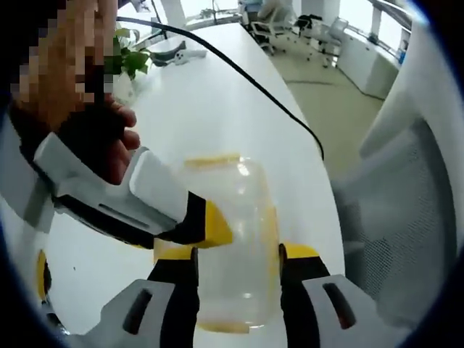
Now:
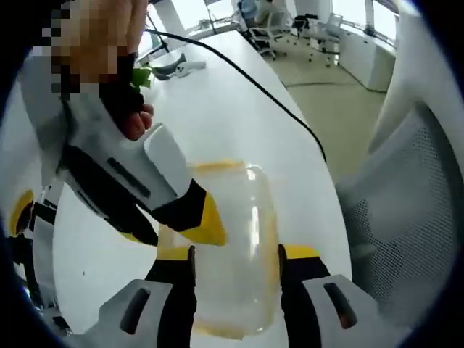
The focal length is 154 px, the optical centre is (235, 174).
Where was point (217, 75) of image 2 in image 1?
[216, 66]
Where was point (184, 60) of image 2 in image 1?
[184, 47]
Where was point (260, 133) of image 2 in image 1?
[259, 128]
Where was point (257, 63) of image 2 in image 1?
[258, 57]
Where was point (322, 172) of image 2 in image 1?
[318, 170]
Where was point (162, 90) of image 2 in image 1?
[159, 77]
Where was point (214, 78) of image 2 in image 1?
[213, 69]
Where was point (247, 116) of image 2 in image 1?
[246, 109]
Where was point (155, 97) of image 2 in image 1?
[151, 85]
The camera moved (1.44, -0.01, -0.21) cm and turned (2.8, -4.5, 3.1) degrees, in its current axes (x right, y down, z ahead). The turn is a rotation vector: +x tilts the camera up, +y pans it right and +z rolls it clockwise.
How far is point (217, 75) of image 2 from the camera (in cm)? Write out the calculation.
Match in image 1: (216, 66)
Lens distortion: too large to triangulate
Depth by eye ≈ 44.6 cm
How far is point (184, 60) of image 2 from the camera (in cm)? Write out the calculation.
Match in image 1: (184, 47)
Lens distortion: too large to triangulate
Depth by eye ≈ 53.0 cm
